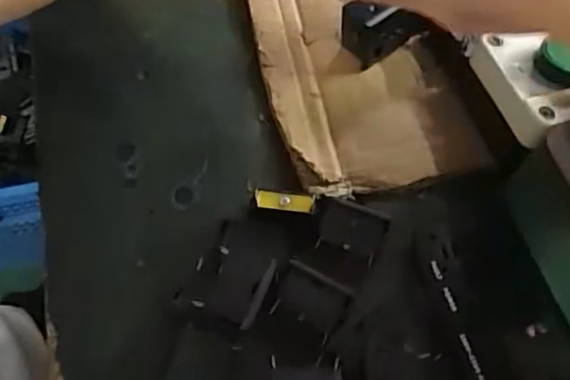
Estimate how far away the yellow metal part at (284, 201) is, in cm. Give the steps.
Edges: (253, 197), (314, 204)
Actual span ≈ 3.1 cm
Span in the image = √((314 − 253)² + (204 − 197)²) = 61 px
Focal length ≈ 580 px
Depth = focal length × actual span / span in the image = 580 × 3.1 / 61 = 29.5 cm
